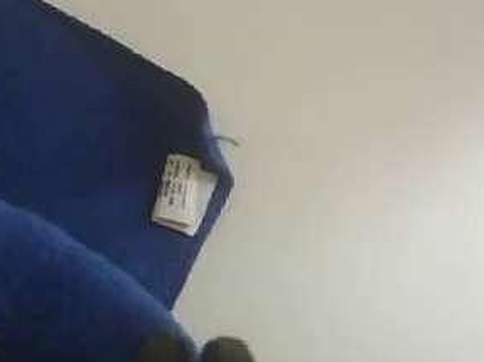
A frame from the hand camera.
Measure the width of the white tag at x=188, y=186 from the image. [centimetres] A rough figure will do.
2 centimetres
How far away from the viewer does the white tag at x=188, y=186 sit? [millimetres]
310 millimetres
